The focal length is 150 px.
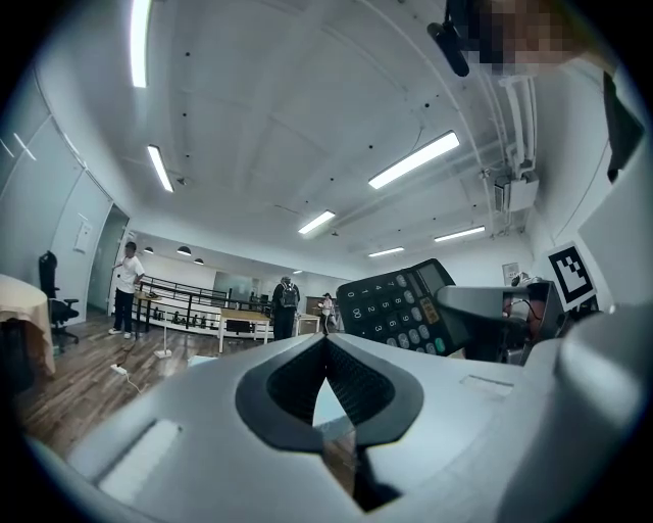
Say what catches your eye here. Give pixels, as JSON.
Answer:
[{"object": "white ceiling", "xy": [286, 102]}]

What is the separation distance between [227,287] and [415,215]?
8707 millimetres

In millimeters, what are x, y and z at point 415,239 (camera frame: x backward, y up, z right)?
(-4623, 637, 2945)

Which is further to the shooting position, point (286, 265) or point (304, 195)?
point (286, 265)

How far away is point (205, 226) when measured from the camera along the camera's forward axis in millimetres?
3387

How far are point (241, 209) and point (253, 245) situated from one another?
1090mm

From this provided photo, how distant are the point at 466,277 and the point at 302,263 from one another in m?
5.213

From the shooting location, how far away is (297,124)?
189.3 centimetres

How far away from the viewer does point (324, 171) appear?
9.194ft

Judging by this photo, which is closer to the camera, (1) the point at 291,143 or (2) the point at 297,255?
(1) the point at 291,143

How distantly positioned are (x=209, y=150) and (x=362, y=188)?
324.1 cm

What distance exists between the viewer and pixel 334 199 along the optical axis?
357.9 centimetres

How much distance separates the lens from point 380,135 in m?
1.938

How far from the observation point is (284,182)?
3173mm

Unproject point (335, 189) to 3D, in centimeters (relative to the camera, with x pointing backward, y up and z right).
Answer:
(-326.7, 155.5, 20.4)

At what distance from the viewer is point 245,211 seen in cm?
402.6

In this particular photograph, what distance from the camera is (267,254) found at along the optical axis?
4.345 metres

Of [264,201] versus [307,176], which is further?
[264,201]
